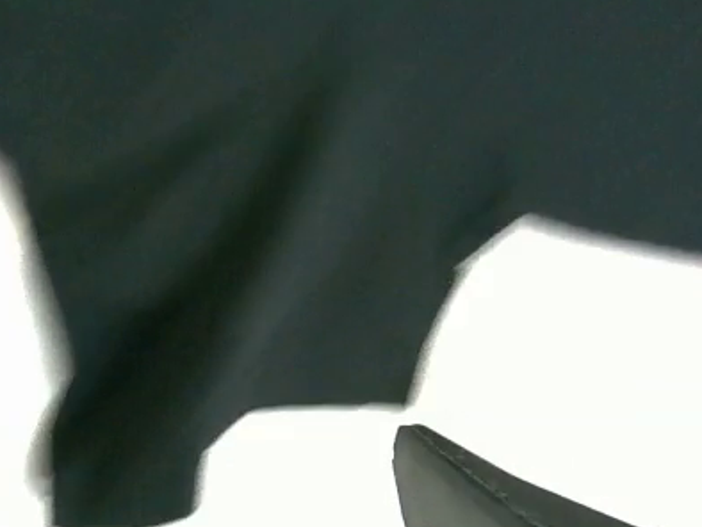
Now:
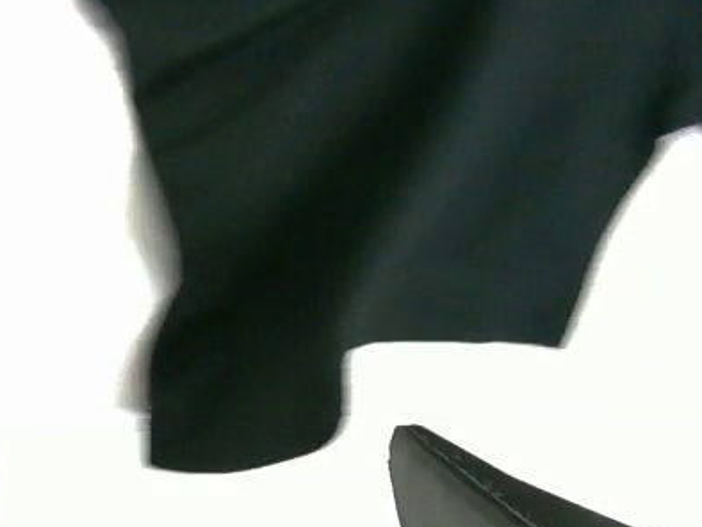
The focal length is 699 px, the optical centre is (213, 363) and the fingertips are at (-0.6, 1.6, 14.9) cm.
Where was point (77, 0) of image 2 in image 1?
out of view
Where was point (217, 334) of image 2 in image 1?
[109, 414]
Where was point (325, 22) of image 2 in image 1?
[189, 151]
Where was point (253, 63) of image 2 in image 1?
[130, 187]
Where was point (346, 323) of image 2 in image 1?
[214, 403]
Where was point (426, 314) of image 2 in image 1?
[290, 387]
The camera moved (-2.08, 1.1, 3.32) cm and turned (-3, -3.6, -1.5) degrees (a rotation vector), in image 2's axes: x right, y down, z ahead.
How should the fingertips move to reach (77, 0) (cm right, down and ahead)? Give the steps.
In image 1: out of view, so can't triangulate
Estimated depth ≈ 15.7 cm
Right of the camera ≈ -3.1 cm
Down from the camera ≈ -8.3 cm
From the fingertips = (right, down, depth) - fingertips = (-3.1, -8.3, 15.7) - (-0.6, 1.6, 14.9) = (-2.5, -9.9, 0.8) cm
Would the fingertips close on that exact spot? no
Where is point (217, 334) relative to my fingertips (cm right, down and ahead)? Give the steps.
In image 1: (109, 414)
Lens distortion: small
With the camera's turn undone = (109, 414) rotated by (3, 3.6, 1.5) degrees = (153, 375)
Parallax in x = 153 - 217 = -64 px
Pixels from centre = 153 - 213 = -60 px
Depth = (focal length · move right - pixels from centre · move ahead) / parallax = (699 · (-2.08) - (-60) · 3.32) / (-64) = (-1453.92 - (-199.2)) / (-64) = -1254.72 / (-64) = 19.6 cm
Right of the camera = (x - centre x) · depth / focal length = (217 - 213) · 19.6 / 699 = 0.1 cm
Down from the camera = (y - centre y) · depth / focal length = (334 - 363) · 19.6 / 699 = -0.8 cm
From the fingertips = (right, down, depth) - fingertips = (0.1, -0.8, 19.6) - (-0.6, 1.6, 14.9) = (0.7, -2.4, 4.7) cm
Would the fingertips close on that exact spot? no
